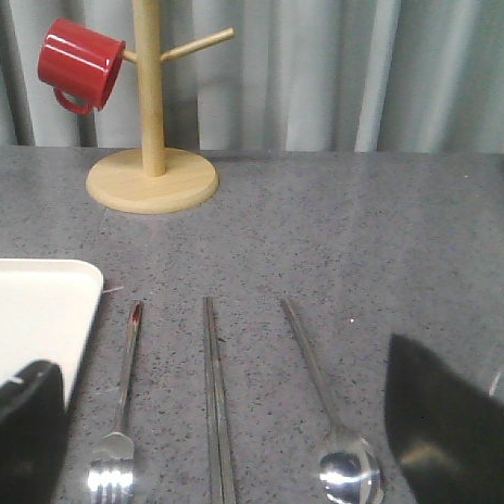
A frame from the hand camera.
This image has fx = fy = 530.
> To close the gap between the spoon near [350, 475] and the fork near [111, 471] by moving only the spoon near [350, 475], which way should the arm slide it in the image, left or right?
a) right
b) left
b)
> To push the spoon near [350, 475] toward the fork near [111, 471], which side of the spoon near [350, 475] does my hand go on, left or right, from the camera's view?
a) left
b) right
b)
